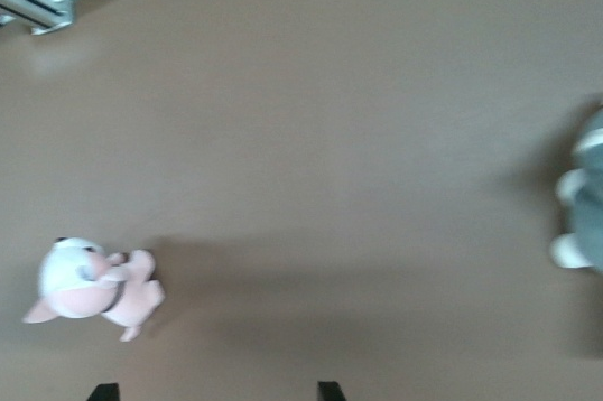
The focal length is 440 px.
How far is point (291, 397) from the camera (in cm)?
64.1
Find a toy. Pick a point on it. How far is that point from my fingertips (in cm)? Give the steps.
Where the fingertips would meet: at (218, 397), depth: about 16.4 cm
Toy: at (85, 282), depth: about 57.2 cm
Ahead = object depth - fingertip depth = 57.2 - 16.4 = 40.8 cm
Right of the fingertips: about -20.2 cm
Down from the fingertips: about -0.2 cm
Total distance = sqrt(ahead^2 + right^2 + down^2) = sqrt(40.8^2 + (-20.2)^2 + (-0.2)^2) = 45.5 cm
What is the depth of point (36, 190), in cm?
79.7
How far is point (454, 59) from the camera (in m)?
0.517
